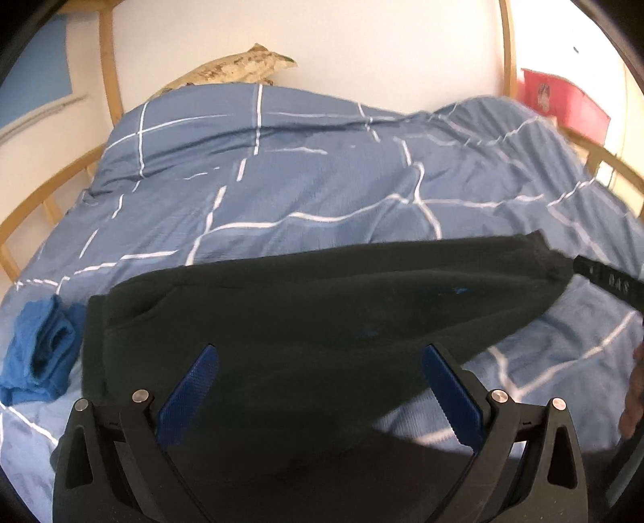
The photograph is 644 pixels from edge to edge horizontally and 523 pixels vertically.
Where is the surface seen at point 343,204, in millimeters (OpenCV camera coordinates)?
(34, -95, 328)

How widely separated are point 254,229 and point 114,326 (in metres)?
0.196

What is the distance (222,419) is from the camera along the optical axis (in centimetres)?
13.3

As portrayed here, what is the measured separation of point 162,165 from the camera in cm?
51.8

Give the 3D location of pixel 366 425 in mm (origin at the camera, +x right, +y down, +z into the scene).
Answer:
(31, 99, 138)

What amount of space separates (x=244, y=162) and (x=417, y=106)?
825mm

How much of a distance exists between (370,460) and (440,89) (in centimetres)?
119.3

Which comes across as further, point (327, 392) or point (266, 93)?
point (266, 93)

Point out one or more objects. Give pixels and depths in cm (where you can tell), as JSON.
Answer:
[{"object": "blue checked duvet", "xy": [282, 181], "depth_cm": 35.2}, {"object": "beige cushion", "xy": [242, 68], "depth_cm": 49.9}, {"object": "folded blue cloth", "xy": [40, 350]}, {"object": "black pants", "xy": [322, 306], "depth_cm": 19.9}]

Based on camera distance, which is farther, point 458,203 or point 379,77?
point 379,77

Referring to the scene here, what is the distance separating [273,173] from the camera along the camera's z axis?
0.392m

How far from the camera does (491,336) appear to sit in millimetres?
166

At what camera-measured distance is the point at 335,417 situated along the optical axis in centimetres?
13.7

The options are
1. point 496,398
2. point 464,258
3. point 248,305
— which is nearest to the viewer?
point 496,398

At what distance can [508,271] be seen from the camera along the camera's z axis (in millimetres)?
213

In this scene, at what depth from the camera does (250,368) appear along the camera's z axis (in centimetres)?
15.8

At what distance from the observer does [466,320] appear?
18.1 cm

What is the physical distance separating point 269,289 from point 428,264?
0.153m
